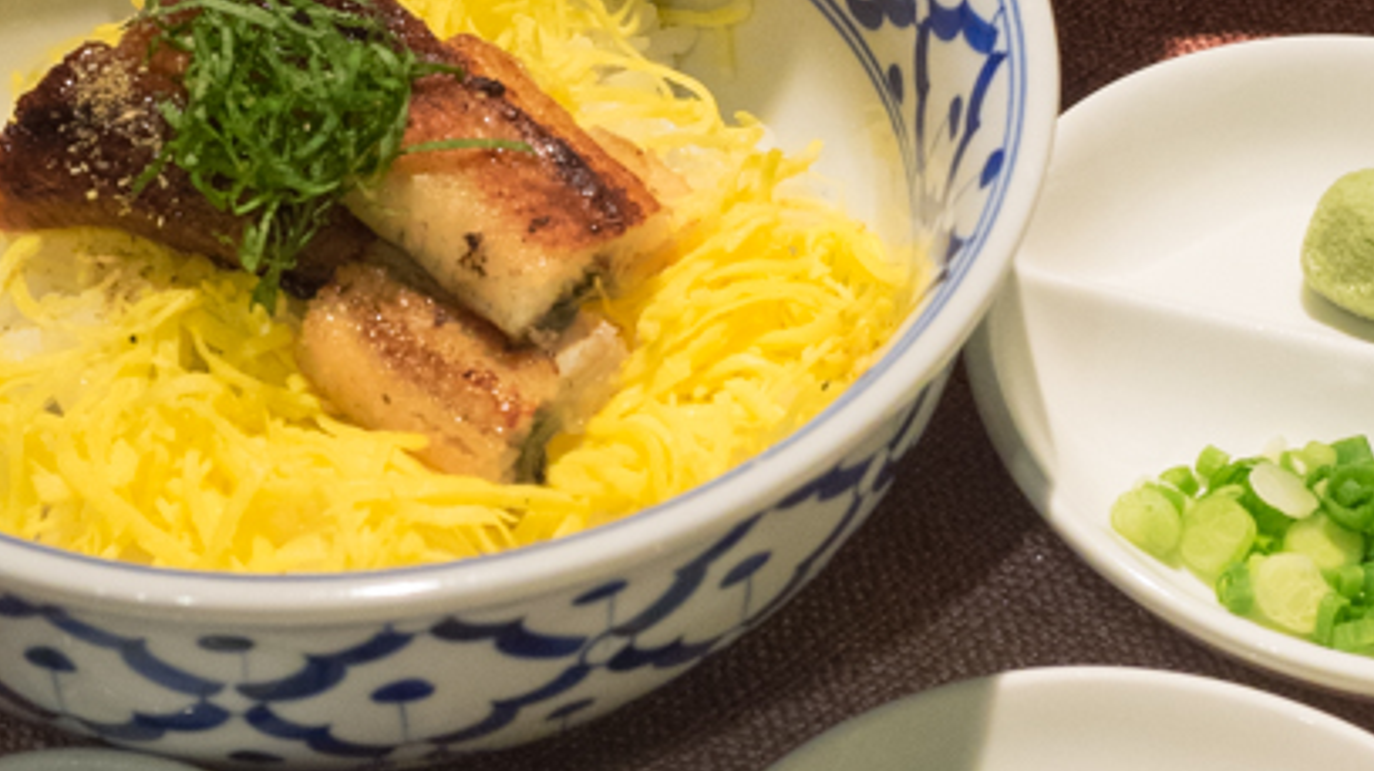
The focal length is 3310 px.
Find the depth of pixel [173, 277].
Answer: 0.390m.
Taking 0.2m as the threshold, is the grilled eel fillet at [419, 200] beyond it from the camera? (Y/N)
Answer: Y.
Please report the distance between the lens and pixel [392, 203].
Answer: 0.381m.
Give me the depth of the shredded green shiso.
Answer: 0.380m.
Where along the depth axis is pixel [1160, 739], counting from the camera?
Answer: 0.366m.
